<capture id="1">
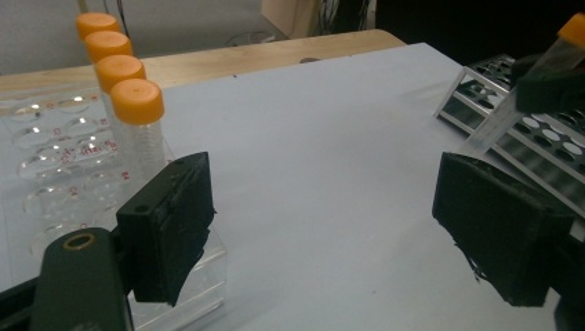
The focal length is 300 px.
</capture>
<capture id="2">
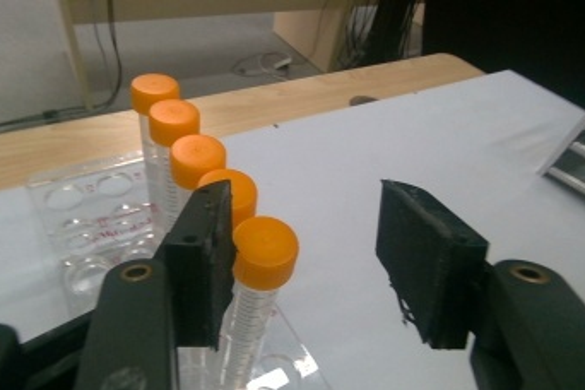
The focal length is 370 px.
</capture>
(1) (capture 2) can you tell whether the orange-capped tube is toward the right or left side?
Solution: Left.
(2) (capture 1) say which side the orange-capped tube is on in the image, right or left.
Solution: Left.
